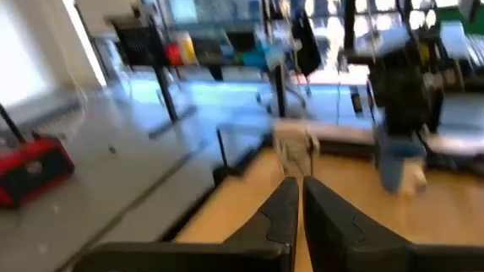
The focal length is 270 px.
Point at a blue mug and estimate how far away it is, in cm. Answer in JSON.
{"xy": [402, 154], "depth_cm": 56.8}
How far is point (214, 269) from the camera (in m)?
0.036
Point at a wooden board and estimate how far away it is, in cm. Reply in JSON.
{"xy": [464, 213], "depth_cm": 53.5}
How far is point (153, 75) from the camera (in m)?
4.060
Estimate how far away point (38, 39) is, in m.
3.434
